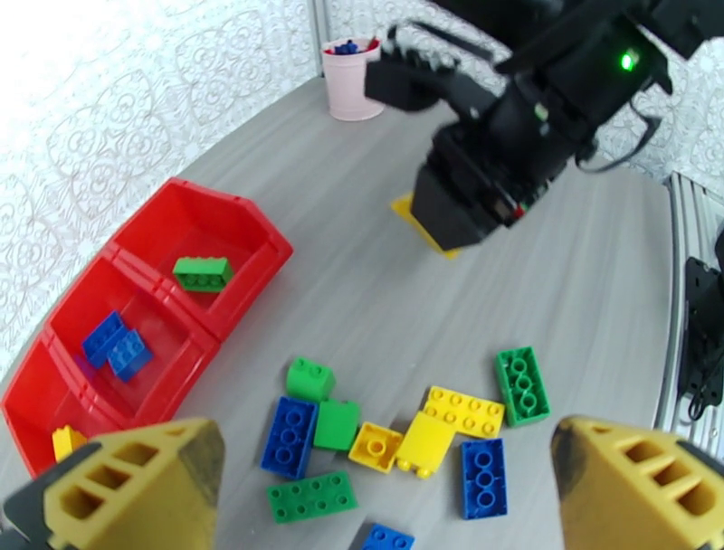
- Estimate how far from the lens the spot at x=376, y=40 is.
- 50.7 centimetres.
- Next: the spot at x=198, y=100 or the spot at x=488, y=204, which is closer to the camera?
- The spot at x=488, y=204.
- From the camera, how far is the spot at x=273, y=14?
- 56.3 centimetres.
- What's the straight distance from the spot at x=366, y=133 over to the spot at x=198, y=100?
- 28.9 centimetres.
- Looking at this photo, what's the depth of the spot at x=396, y=153?
- 51.2 centimetres.
- The spot at x=488, y=204 is how far from the spot at x=396, y=153?
- 33.2 centimetres.
- Quick sanity check: the spot at x=366, y=133 more than 90 centimetres out from the camera?
- No.
